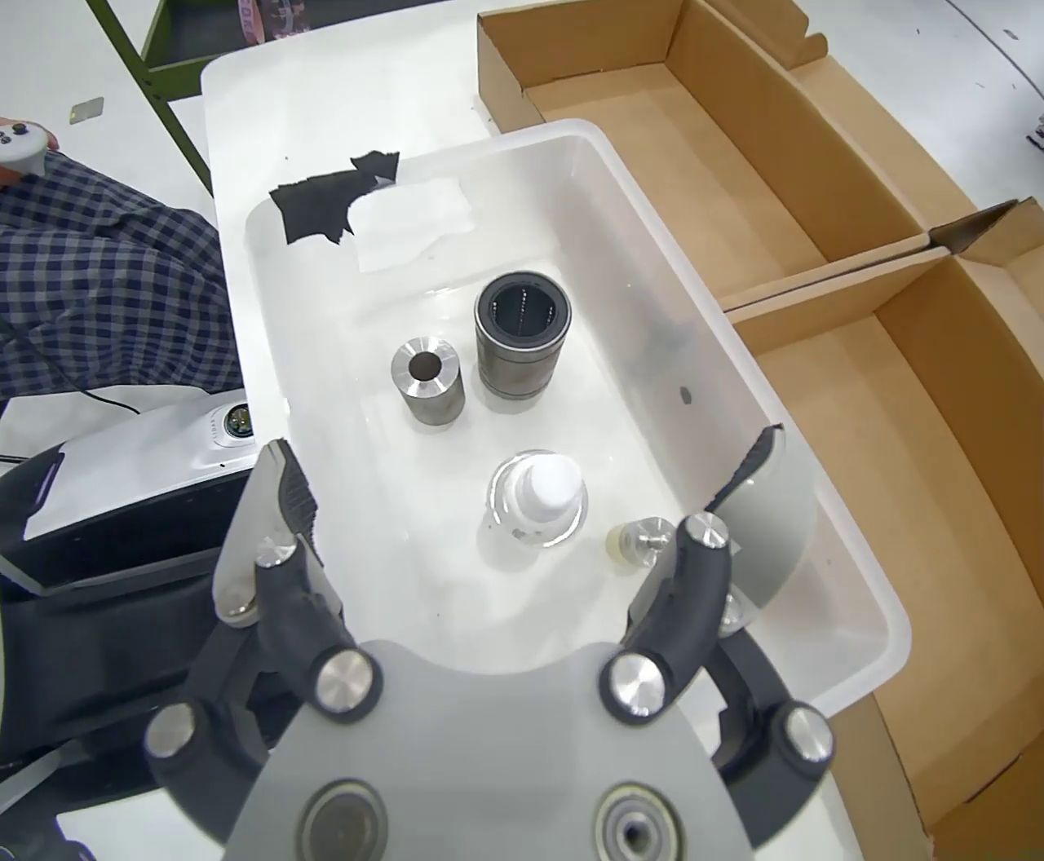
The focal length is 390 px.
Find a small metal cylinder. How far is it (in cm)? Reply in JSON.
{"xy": [524, 315], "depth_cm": 22.6}
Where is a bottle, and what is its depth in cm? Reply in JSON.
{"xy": [288, 19], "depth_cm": 68.5}
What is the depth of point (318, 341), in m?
0.27
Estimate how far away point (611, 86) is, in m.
0.37
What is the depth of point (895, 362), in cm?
27.7
